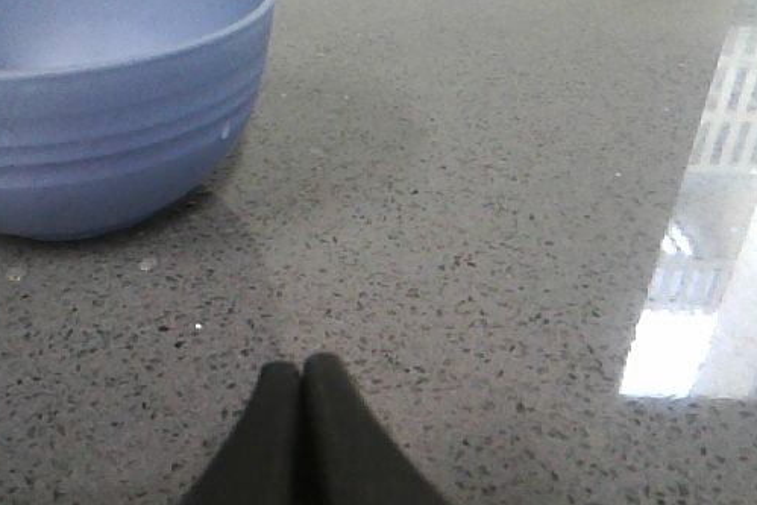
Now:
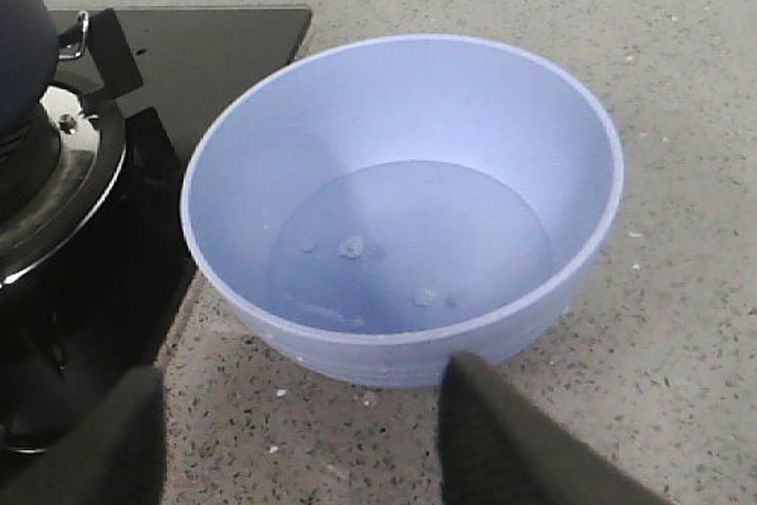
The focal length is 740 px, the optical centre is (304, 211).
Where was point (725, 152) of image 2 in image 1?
[396, 103]
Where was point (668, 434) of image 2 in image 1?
[333, 274]
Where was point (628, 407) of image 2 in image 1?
[297, 258]
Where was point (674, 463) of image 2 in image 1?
[337, 293]
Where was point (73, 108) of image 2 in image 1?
out of view
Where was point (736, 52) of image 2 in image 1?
[407, 52]
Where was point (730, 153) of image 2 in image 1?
[399, 104]
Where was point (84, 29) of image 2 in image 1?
out of view
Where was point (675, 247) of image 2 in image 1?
[350, 157]
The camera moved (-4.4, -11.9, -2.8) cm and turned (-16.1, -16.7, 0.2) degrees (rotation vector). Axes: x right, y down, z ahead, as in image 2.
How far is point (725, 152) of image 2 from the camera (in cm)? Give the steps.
Match in image 1: (396, 103)
Lens distortion: small
With the camera's turn undone = (396, 103) rotated by (16.1, 16.7, -0.2) degrees = (651, -148)
Shift in y = -148 − 152 = -300 px
Pixels from centre = -148 − 211 = -359 px
Depth = (focal length × move down − pixels from centre × move ahead) / shift = (740 × (-11.9) − (-359) × (-2.8)) / (-300) = (-8806 − 1005.2) / (-300) = -9811.2 / (-300) = 32.7 cm
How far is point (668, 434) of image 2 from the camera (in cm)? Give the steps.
Match in image 1: (333, 274)
Lens distortion: small
With the camera's turn undone = (333, 274) rotated by (16.1, 16.7, -0.2) degrees = (562, 60)
Shift in y = 60 − 434 = -374 px
Pixels from centre = 60 − 211 = -151 px
Depth = (focal length × move down − pixels from centre × move ahead) / shift = (740 × (-11.9) − (-151) × (-2.8)) / (-374) = (-8806 − 422.8) / (-374) = -9228.8 / (-374) = 24.7 cm
